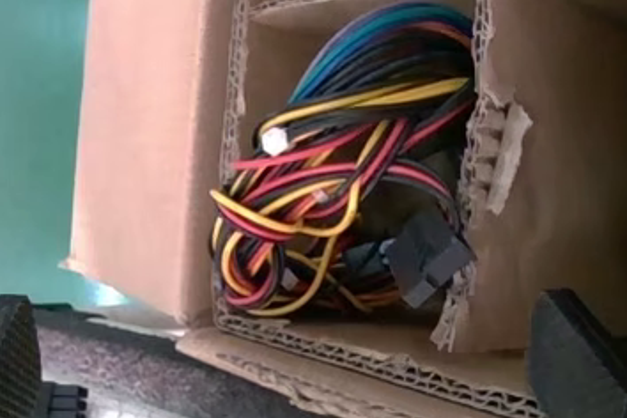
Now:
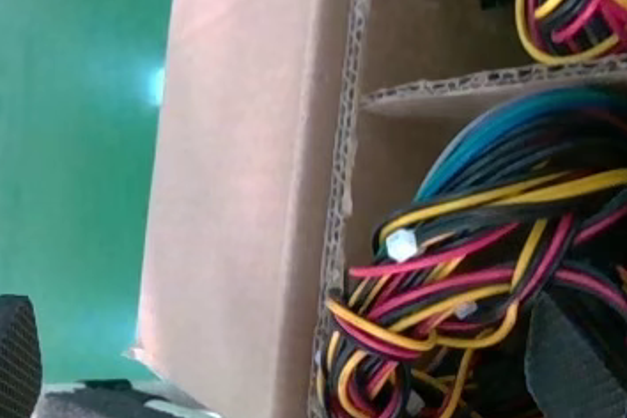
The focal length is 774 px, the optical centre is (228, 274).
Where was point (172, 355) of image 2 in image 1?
[99, 256]
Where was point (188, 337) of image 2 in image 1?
[112, 237]
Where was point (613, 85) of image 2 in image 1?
out of view
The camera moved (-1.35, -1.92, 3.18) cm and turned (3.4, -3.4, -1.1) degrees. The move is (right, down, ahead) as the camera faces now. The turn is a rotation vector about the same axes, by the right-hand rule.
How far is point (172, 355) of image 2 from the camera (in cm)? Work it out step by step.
Same point in image 1: (99, 256)
Lens distortion: small
Corrected for the turn = (99, 256) rotated by (-3.4, 3.4, 1.1) degrees = (146, 300)
Shift in y = 300 - 355 = -55 px
Pixels from centre = 300 - 274 = 26 px
Depth = (focal length * move down - pixels from centre * move ahead) / shift = (774 * (-1.92) - 26 * 3.18) / (-55) = (-1486.08 - 82.68) / (-55) = -1568.76 / (-55) = 28.5 cm
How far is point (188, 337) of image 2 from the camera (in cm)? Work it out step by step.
Same point in image 1: (112, 237)
Lens distortion: small
Corrected for the turn = (112, 237) rotated by (-3.4, 3.4, 1.1) degrees = (159, 281)
Shift in y = 281 - 337 = -56 px
Pixels from centre = 281 - 274 = 7 px
Depth = (focal length * move down - pixels from centre * move ahead) / shift = (774 * (-1.92) - 7 * 3.18) / (-56) = (-1486.08 - 22.26) / (-56) = -1508.34 / (-56) = 26.9 cm
